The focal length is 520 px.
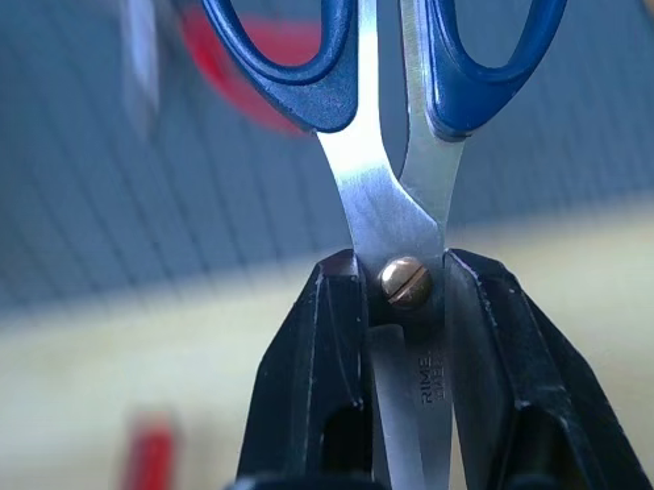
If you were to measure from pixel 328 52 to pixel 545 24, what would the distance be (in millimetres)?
44

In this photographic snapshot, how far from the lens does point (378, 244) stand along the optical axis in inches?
3.67

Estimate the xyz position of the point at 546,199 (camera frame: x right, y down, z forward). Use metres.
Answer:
(0.165, -0.034, 0.379)

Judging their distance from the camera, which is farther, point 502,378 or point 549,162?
point 549,162

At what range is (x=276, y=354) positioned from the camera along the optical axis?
73 mm

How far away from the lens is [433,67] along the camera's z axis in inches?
3.43

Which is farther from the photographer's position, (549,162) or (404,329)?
(549,162)

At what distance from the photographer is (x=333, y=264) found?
0.092m

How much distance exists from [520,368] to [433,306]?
29mm

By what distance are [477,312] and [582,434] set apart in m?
0.023

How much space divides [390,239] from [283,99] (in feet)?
0.100

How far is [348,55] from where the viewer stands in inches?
3.41

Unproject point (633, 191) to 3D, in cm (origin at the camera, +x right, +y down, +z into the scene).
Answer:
(23.2, -4.0, 37.5)

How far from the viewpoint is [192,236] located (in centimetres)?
37.3

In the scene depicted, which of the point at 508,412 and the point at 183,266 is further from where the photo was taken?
the point at 183,266

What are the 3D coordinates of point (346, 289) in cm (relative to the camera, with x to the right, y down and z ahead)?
(0.3, 0.7, 8.2)

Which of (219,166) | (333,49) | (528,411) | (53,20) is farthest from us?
(219,166)

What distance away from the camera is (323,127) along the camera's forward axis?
3.46 inches

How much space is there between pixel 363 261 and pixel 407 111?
28 millimetres

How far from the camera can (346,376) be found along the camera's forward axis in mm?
67

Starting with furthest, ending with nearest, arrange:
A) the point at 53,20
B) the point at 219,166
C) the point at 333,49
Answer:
the point at 219,166 → the point at 53,20 → the point at 333,49

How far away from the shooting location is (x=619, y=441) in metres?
0.060
